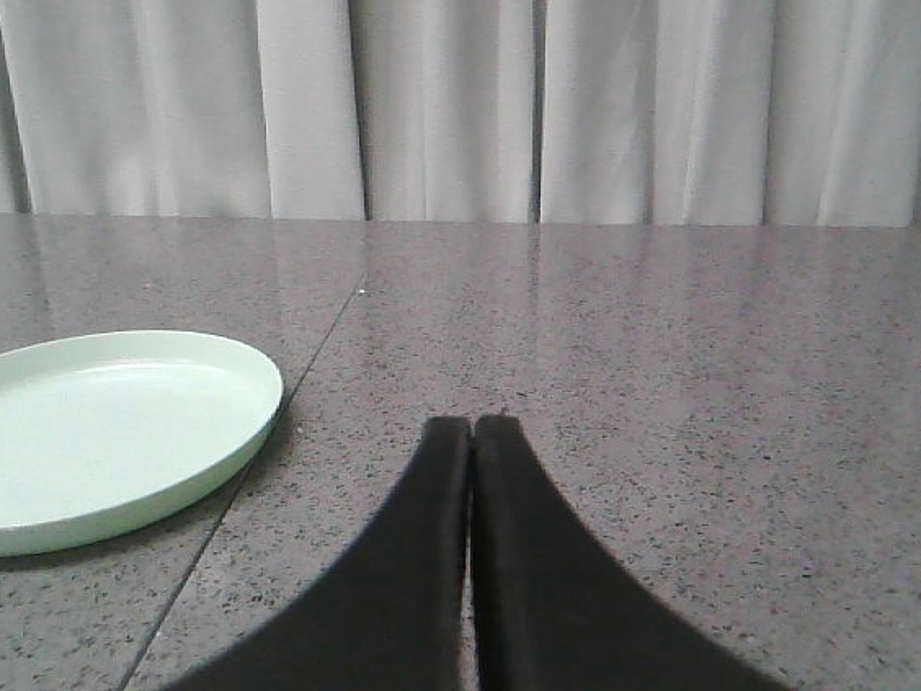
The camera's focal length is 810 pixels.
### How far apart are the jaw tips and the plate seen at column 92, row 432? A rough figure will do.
32 centimeters

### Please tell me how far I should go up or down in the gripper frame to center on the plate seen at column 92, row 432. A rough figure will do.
14 centimeters down

